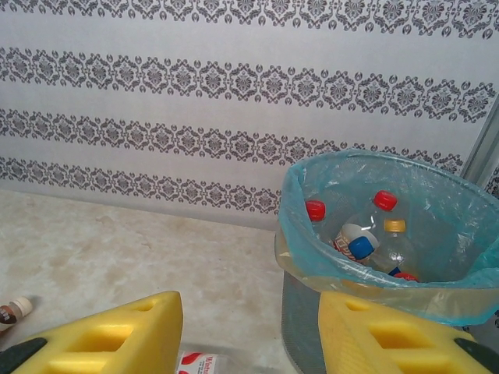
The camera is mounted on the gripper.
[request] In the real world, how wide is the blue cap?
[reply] 29mm
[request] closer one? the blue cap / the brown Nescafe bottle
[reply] the blue cap
